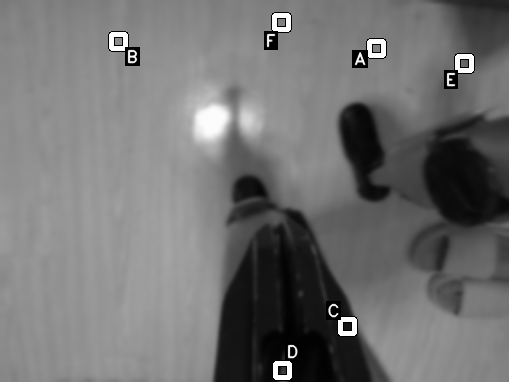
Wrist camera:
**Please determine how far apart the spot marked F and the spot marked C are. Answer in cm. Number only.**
60.1

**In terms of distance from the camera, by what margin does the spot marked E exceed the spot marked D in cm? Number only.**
54.1

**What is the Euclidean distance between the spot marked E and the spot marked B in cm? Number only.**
63.0

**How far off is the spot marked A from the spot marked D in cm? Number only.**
64.0

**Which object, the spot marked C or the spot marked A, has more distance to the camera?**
spot marked A

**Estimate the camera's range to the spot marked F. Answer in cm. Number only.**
57.6

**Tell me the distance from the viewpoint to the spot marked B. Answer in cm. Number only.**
56.9

